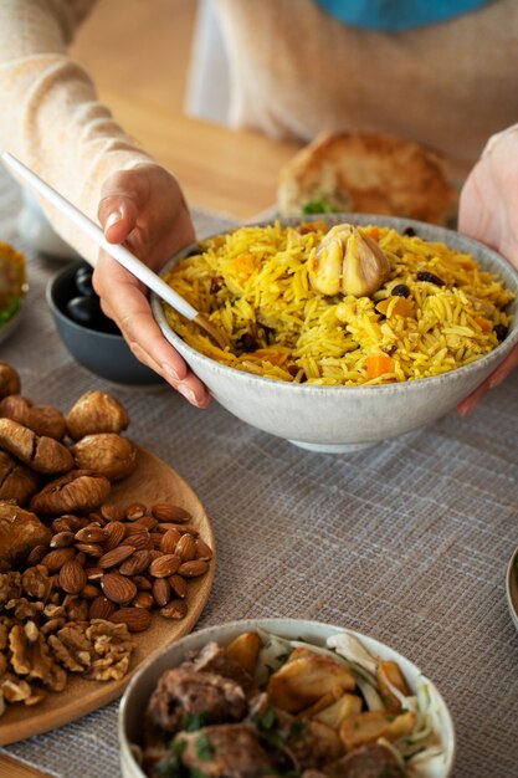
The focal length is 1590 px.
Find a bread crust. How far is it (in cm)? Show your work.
Location: (368, 178)
Endpoints: (281, 170), (451, 184)
Size in pixels = sqrt((451 - 281)^2 + (184 - 170)^2) = 171 px
Actual size: about 14.0 cm
Distance from the camera = focal length * actual size / size in pixels = 1590 * 14.0 / 171 = 130.2 cm
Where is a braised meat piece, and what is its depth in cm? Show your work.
Location: (194, 700)
Endpoints: (149, 702), (244, 696)
Size in pixels = sqrt((244 - 149)^2 + (702 - 696)^2) = 95 px
Actual size: about 4.5 cm
Distance from the camera = focal length * actual size / size in pixels = 1590 * 4.5 / 95 = 75.3 cm
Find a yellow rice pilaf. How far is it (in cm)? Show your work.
Location: (339, 323)
Endpoints: (165, 306), (508, 321)
Size in pixels = sqrt((508 - 165)^2 + (321 - 306)^2) = 343 px
Actual size: about 20.9 cm
Distance from the camera = focal length * actual size / size in pixels = 1590 * 20.9 / 343 = 96.9 cm
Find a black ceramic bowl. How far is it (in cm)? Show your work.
Location: (95, 336)
Endpoints: (49, 281), (136, 385)
Size in pixels = sqrt((136 - 49)^2 + (385 - 281)^2) = 136 px
Actual size: about 9.0 cm
Distance from the camera = focal length * actual size / size in pixels = 1590 * 9.0 / 136 = 105.2 cm
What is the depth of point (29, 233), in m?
1.22
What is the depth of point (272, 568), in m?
0.94
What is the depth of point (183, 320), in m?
0.98
